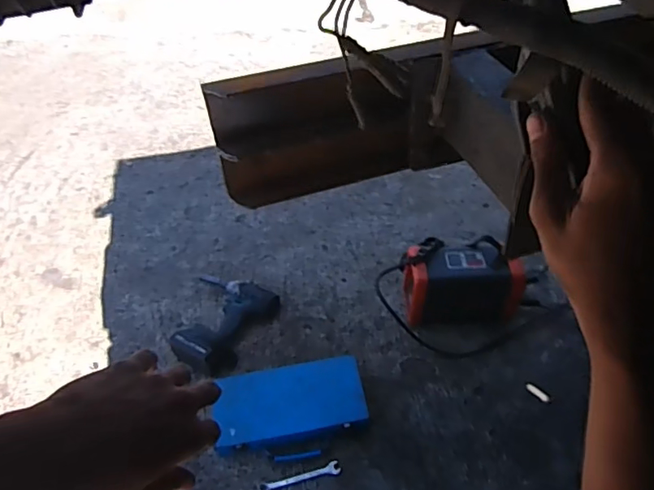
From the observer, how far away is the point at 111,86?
6.888 feet

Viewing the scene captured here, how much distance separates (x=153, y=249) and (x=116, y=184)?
0.972 feet

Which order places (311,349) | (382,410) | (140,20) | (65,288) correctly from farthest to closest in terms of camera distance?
(140,20), (65,288), (311,349), (382,410)

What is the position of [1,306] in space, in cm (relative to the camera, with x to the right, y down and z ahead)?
(-72.2, 14.1, 118.3)

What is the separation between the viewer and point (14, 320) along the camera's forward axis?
3.855 feet

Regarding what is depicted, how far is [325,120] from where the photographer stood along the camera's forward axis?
0.609 m

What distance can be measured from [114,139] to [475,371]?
4.441 ft

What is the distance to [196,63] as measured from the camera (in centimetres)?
236.7

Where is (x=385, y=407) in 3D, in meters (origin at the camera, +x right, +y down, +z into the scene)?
(0.118, 0.326, 1.011)

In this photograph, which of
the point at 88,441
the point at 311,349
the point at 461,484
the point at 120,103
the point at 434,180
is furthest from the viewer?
the point at 120,103

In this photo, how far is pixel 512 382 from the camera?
3.396 ft

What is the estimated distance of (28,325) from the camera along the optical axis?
3.887ft

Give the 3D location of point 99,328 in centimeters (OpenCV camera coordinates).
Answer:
(-50.6, 19.2, 117.6)

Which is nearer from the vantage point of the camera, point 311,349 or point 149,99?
point 311,349

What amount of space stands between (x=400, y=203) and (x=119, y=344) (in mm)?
779

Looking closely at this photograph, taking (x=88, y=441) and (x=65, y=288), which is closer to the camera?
(x=88, y=441)

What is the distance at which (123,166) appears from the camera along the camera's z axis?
1583mm

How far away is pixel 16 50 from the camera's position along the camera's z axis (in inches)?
85.23

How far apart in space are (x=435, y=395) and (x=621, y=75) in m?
0.897

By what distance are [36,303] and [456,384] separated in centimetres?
95.7

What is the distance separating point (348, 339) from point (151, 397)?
84.1 centimetres

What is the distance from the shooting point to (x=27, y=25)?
2293 millimetres

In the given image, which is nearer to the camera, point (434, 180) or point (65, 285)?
point (65, 285)
